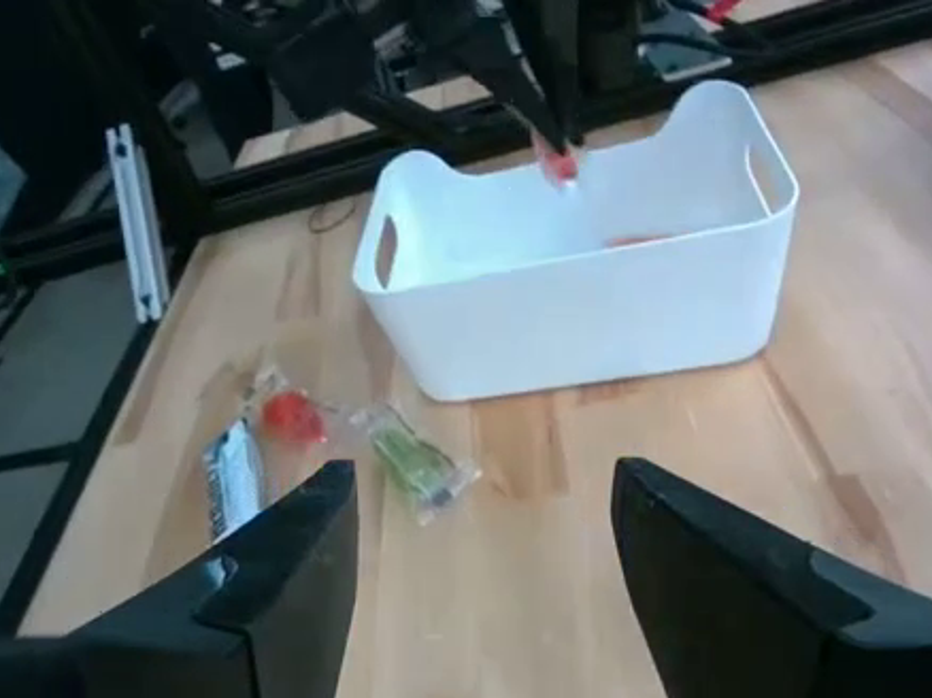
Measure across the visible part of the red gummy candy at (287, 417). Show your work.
True size ~ 3.5 cm
Opposite edges: (262, 417), (322, 417)
Size in the image = 322 - 262 = 60 px
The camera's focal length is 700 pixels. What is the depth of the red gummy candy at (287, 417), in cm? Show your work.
Distance = focal length * true size / size in the image = 700 * 3.5 / 60 = 40.8 cm
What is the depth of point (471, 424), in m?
0.346
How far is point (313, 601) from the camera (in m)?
0.076
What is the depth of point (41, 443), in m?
1.982
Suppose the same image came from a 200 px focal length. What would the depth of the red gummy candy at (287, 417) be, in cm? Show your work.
Distance = focal length * true size / size in the image = 200 * 3.5 / 60 = 11.7 cm
